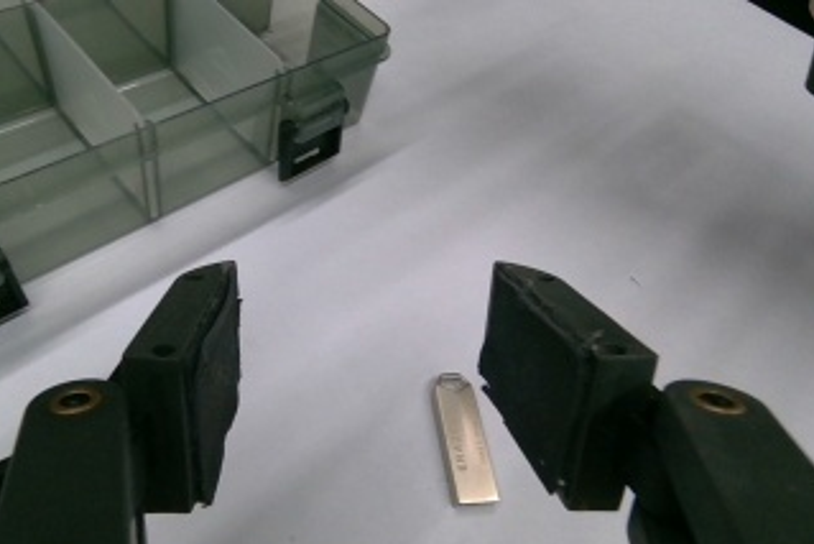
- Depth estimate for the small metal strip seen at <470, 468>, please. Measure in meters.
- 0.156 m
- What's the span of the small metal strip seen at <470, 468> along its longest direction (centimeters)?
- 3.8 cm
